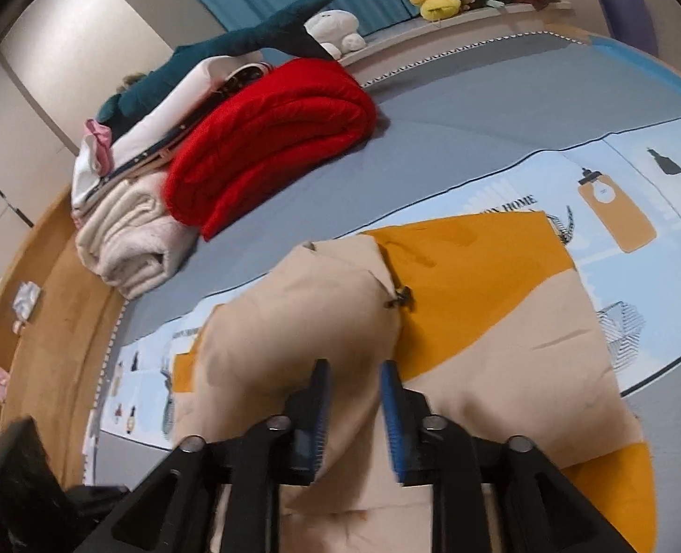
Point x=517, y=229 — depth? 26.0 cm
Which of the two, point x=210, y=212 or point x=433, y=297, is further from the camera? Point x=210, y=212
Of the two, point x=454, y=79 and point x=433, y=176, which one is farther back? Point x=454, y=79
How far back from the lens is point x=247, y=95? 48.6 cm
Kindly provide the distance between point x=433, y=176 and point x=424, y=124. 18.8 cm
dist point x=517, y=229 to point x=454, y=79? 57.8 cm
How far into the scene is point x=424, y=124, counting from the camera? 50.3 cm
